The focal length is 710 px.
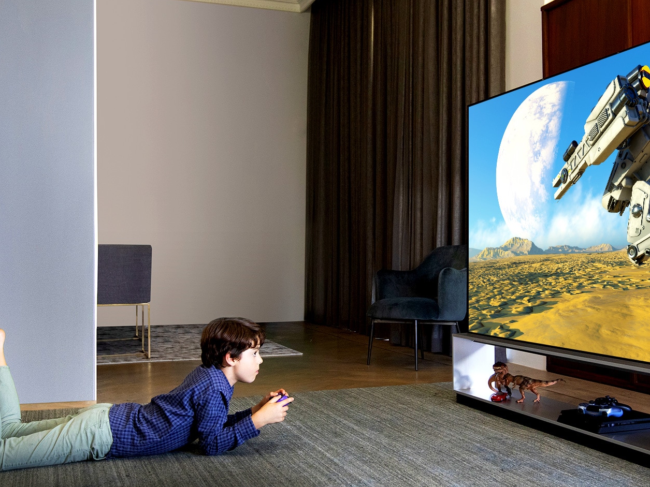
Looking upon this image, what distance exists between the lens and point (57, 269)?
3196 mm

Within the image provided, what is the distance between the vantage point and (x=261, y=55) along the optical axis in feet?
24.6

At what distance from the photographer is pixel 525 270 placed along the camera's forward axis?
9.09 ft

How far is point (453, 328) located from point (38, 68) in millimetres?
2800

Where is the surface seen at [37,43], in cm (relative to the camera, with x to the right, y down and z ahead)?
(-125, -87, 320)

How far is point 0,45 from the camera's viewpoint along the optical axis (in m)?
3.17

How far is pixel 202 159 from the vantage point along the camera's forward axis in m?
7.27

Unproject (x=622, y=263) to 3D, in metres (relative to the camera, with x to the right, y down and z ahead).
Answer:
(0.97, 0.06, 2.28)

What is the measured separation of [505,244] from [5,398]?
1.88 metres

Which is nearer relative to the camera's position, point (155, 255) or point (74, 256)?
point (74, 256)

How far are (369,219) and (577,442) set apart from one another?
12.3 ft

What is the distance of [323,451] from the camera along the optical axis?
2.29 metres

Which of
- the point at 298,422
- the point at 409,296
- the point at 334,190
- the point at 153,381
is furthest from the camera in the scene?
the point at 334,190

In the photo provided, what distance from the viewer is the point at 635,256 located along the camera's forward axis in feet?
7.29

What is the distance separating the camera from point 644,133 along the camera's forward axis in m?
2.18

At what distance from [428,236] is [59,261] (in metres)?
2.49

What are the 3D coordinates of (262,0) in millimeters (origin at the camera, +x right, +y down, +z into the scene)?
(-638, -2517, 7443)

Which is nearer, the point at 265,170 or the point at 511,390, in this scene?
the point at 511,390

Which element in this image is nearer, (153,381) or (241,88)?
(153,381)

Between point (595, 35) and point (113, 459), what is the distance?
3.00m

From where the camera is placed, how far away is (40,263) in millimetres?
3177

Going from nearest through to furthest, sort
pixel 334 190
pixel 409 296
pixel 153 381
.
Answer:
1. pixel 153 381
2. pixel 409 296
3. pixel 334 190

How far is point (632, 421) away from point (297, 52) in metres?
6.08
